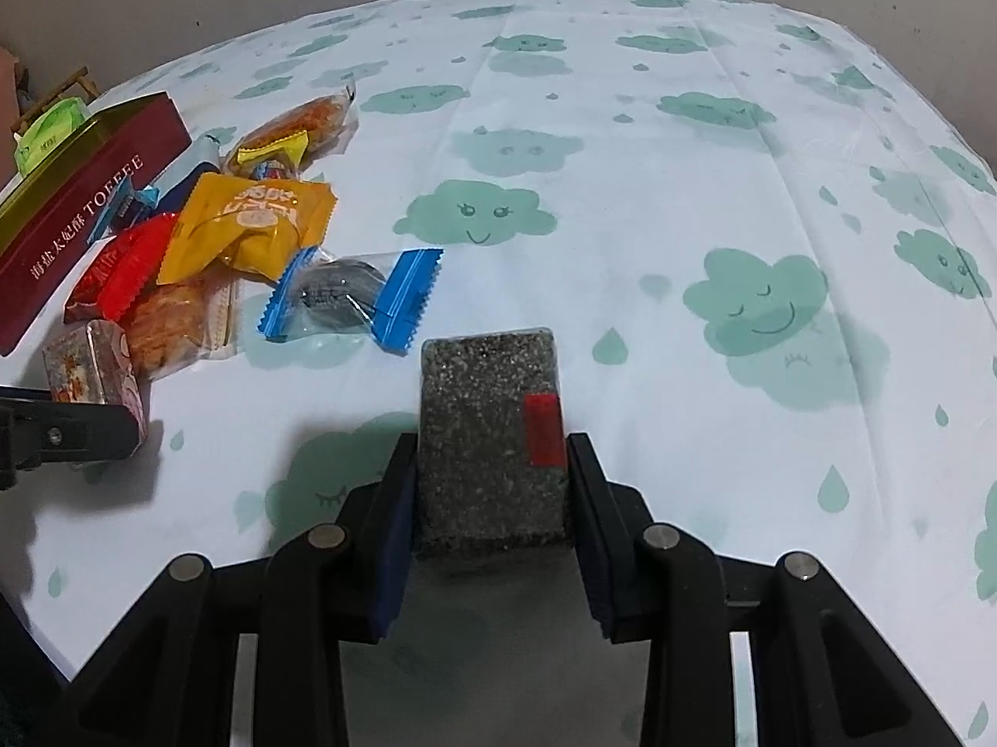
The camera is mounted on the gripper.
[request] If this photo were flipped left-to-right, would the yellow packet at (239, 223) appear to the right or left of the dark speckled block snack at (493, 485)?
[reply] right
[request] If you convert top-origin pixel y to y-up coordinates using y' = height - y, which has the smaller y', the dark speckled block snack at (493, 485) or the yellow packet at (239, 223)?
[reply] the dark speckled block snack
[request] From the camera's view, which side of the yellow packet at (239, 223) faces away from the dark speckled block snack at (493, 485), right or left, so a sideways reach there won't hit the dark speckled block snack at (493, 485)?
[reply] left
